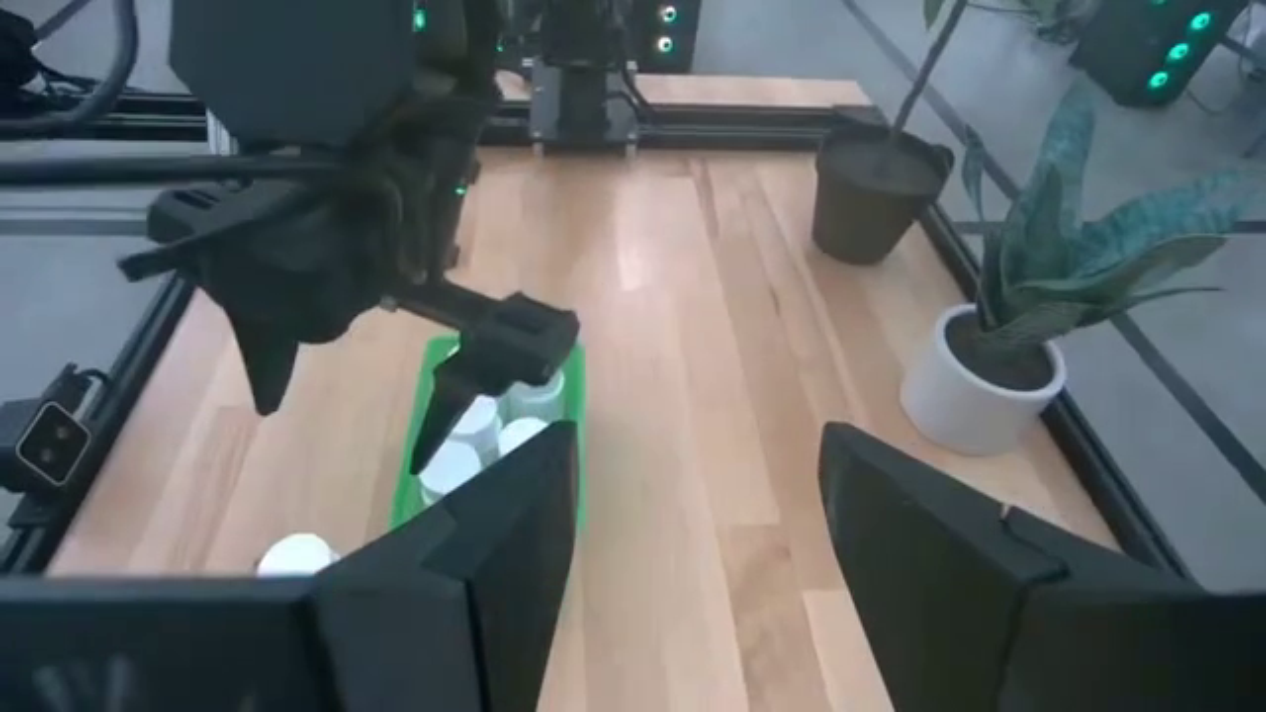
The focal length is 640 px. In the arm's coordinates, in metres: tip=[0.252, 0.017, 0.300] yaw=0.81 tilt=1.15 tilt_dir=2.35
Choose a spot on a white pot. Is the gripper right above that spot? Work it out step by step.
White pot: pixel (974, 416)
Where the gripper would land: below the picture
Gap right in the picture ≈ 0.258 m
Gap up in the picture ≈ 0.238 m
Picture right, in the arm's axes = (cos(yaw), sin(yaw)) = (cos(0.81), sin(0.81)) = (0.689, 0.724)
Picture up, in the arm's axes = (-sin(yaw), cos(yaw)) = (-0.724, 0.689)
Move = gap right · picture right + gap up · picture up = 0.258 · (0.689, 0.724) + 0.238 · (-0.724, 0.689) = (0.005, 0.351) m
New position = tip + move = (0.252, 0.017) + (0.005, 0.351) = (0.257, 0.368) m
Distance to move = √(0.005² + 0.351²) = 0.351 m
Lined up (within 0.02 m)? 0.351 ≥ 0.02, so no
